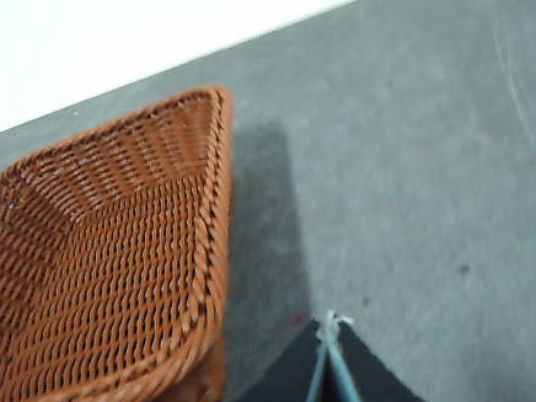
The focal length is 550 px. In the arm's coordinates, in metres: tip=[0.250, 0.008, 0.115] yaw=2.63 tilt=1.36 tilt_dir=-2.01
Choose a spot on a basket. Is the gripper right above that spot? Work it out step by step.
Basket: at (79, 288)
Going straight down, the gripper lands: below the image
Offset right in the image ≈ -0.196 m
Offset up in the image ≈ 0.173 m
Image right, in the arm's axes = (cos(yaw), sin(yaw)) = (cos(2.63), sin(2.63)) = (-0.872, 0.490)
Image up, in the arm's axes = (-sin(yaw), cos(yaw)) = (-0.490, -0.872)
Move = offset right · image right + offset up · image up = -0.196 · (-0.872, 0.490) + 0.173 · (-0.490, -0.872) = (0.086, -0.247) m
New position = tip + move = (0.250, 0.008) + (0.086, -0.247) = (0.336, -0.239) m
Distance to move = √(0.086² + (-0.247)²) = 0.262 m
Lined up (within 0.02 m)? 0.262 ≥ 0.02, so no
